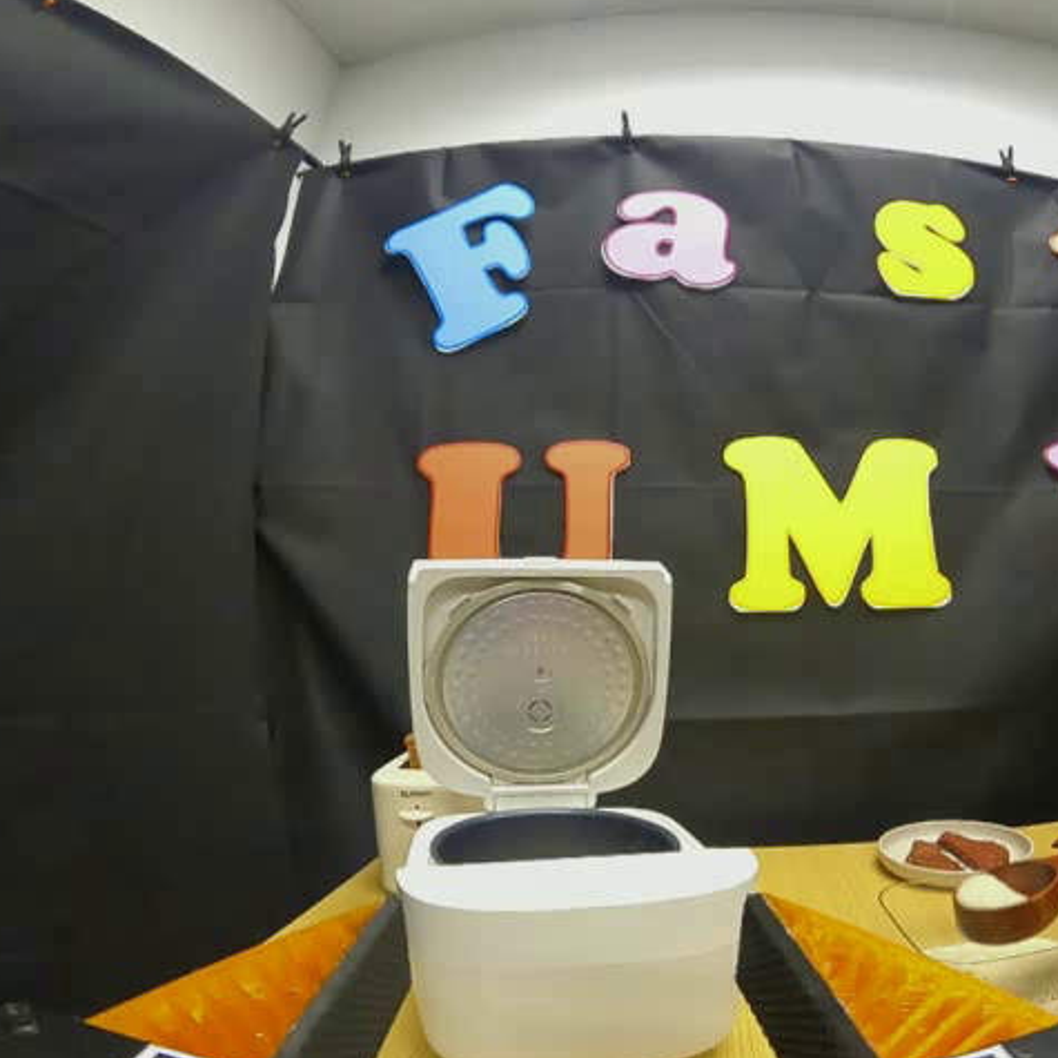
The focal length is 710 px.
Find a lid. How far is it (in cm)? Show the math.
Pixel: (531, 629)
Edge pixels: (410, 683), (664, 683)
Size in pixels = 664 - 410 = 254 px
True size ~ 22.6 cm
Distance = focal length * true size / size in pixels = 710 * 22.6 / 254 = 63.2 cm
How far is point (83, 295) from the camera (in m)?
0.66
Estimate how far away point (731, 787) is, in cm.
102.1
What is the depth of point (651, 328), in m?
1.07
